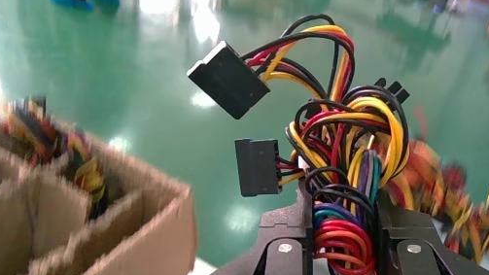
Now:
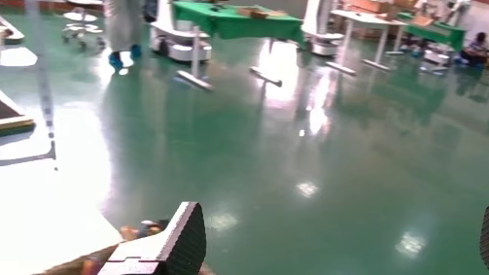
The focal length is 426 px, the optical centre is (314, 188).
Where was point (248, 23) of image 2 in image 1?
out of view
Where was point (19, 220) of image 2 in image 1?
out of view
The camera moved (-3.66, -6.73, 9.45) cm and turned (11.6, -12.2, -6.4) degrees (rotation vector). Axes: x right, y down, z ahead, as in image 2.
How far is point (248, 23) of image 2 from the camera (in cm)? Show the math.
Same point in image 1: out of view, so can't triangulate
Depth ≈ 302.4 cm
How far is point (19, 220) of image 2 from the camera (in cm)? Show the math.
Same point in image 1: out of view, so can't triangulate
Depth ≈ 82.5 cm
